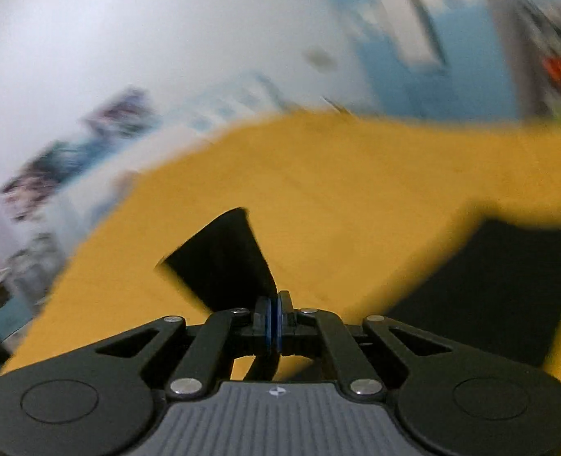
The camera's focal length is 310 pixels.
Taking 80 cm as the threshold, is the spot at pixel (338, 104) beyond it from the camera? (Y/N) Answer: Y
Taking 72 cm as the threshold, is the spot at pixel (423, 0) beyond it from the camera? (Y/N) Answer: Y
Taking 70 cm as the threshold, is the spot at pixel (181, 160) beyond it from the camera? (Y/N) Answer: Y
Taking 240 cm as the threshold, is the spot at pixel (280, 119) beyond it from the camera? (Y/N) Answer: N
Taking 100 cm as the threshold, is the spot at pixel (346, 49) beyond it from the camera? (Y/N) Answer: Y
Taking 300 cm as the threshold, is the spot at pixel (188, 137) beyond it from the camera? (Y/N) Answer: N
